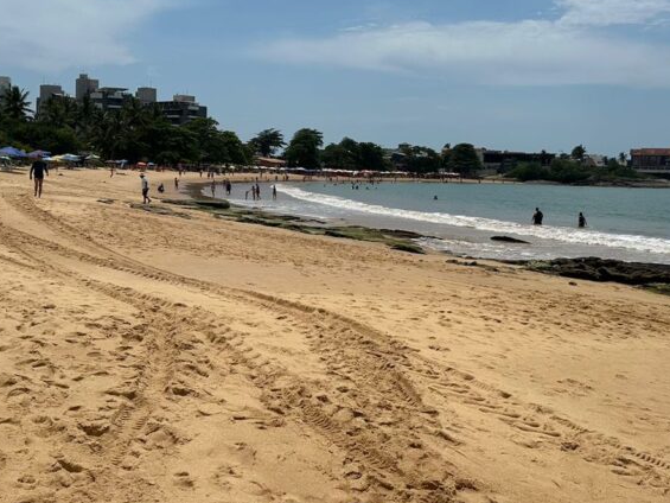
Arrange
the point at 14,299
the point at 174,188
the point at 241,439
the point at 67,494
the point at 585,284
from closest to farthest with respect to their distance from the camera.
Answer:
the point at 67,494, the point at 241,439, the point at 14,299, the point at 585,284, the point at 174,188

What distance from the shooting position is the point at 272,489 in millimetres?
3944

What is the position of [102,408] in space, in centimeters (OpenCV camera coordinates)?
(-157, 107, 485)

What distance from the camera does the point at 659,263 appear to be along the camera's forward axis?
1935 cm

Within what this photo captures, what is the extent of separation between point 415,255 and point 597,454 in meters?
14.0

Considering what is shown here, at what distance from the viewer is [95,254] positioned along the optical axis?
1352 centimetres

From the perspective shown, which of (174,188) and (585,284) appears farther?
(174,188)

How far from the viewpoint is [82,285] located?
371 inches

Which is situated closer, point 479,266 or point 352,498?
point 352,498

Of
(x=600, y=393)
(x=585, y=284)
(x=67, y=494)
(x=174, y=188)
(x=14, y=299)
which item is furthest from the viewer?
(x=174, y=188)

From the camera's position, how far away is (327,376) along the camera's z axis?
5985 mm

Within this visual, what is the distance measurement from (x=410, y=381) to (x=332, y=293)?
4961mm

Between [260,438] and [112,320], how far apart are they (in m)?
3.26

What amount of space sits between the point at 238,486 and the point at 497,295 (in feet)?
28.9

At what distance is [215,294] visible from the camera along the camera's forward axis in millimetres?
9684

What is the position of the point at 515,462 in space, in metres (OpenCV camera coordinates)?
(1.23, 1.42, 4.64)

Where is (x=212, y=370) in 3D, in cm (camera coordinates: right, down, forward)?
(-102, 100, 593)

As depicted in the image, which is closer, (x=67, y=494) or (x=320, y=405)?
(x=67, y=494)

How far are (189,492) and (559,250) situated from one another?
20.5 metres

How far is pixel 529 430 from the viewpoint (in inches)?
208

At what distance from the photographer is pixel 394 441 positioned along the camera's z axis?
4.67m

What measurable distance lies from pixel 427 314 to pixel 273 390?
438 centimetres

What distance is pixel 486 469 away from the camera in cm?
444
